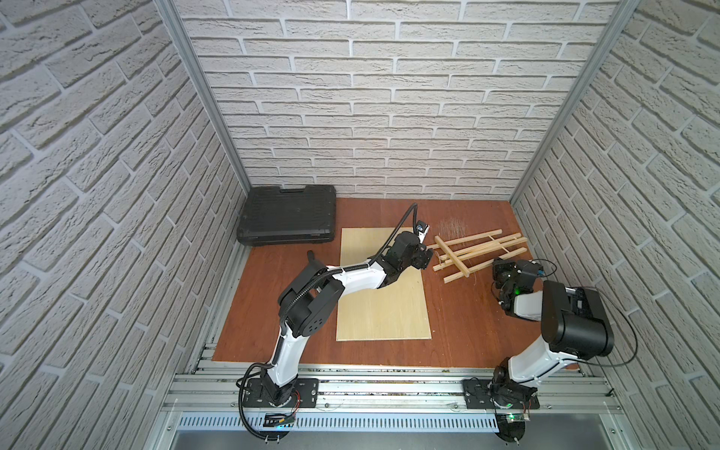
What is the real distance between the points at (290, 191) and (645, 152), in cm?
113.6
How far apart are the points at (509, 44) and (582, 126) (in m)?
0.354
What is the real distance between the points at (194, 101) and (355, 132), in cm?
52.4
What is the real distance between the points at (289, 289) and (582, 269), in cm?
89.2
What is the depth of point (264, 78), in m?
0.863
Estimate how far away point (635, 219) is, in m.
0.686
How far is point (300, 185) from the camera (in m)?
1.207
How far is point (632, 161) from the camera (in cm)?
69.8
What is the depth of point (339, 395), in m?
0.768
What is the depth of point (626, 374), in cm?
71.8
